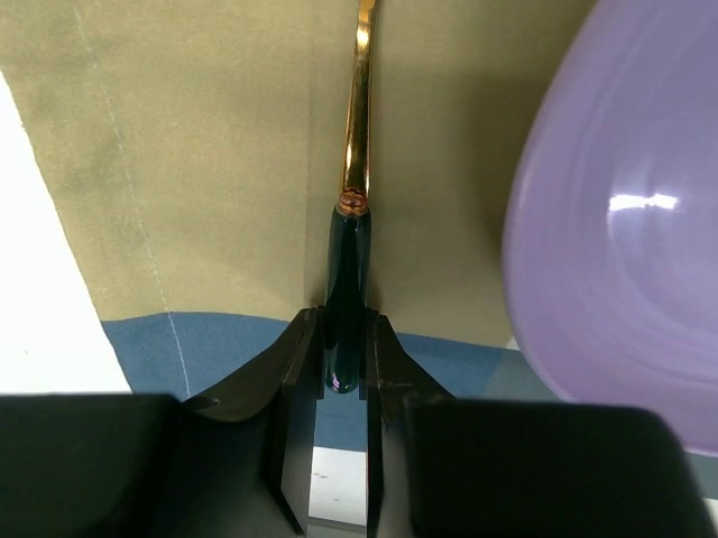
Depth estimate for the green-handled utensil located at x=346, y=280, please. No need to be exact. About 13 cm.
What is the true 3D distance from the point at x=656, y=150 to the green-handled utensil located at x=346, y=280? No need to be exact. About 8 cm.
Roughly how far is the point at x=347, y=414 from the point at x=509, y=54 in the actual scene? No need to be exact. About 15 cm.
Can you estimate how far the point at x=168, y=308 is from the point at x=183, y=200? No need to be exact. About 5 cm.
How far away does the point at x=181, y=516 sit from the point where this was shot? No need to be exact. About 4 cm.
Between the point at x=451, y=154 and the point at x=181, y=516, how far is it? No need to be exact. About 9 cm.
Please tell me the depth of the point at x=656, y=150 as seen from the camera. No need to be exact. About 10 cm.
